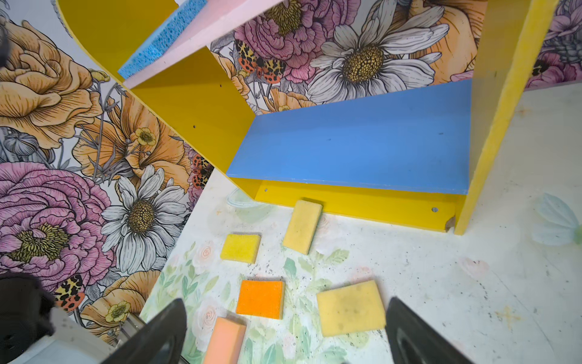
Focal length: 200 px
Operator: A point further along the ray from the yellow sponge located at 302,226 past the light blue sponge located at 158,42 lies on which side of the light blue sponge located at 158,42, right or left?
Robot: left
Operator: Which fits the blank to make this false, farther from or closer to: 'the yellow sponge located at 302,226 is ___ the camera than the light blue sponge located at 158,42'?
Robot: closer to
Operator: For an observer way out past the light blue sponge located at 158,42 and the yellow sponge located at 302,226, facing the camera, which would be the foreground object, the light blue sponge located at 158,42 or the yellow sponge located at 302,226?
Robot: the yellow sponge
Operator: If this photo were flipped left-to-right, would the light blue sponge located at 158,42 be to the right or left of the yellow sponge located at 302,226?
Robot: right
